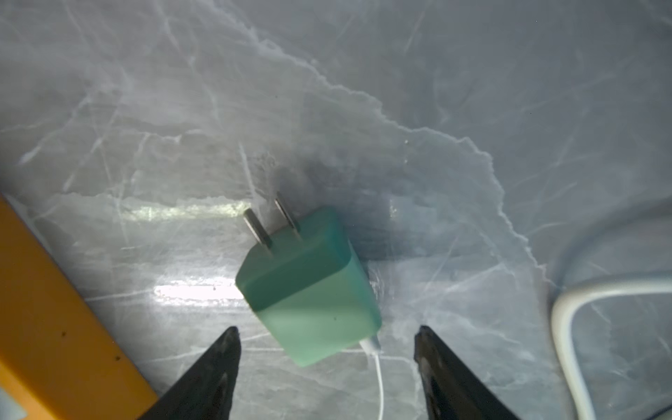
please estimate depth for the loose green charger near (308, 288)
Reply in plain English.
Looking through the camera, the loose green charger near (308, 288) is about 3.3 inches away.
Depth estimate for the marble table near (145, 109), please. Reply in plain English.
Along the camera's viewing axis, the marble table near (145, 109) is 3.5 inches out.
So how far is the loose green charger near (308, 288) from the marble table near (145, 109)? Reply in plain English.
Measured point to point, the loose green charger near (308, 288) and the marble table near (145, 109) are 3.4 inches apart.
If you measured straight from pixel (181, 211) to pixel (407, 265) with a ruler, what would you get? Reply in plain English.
The segment joining pixel (181, 211) and pixel (407, 265) has a length of 4.1 inches.
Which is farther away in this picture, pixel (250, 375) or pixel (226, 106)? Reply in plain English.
Measured from the camera, the farther of pixel (250, 375) and pixel (226, 106) is pixel (250, 375).
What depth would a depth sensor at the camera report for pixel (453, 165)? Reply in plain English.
Pixel (453, 165) lies at roughly 3.9 inches from the camera.
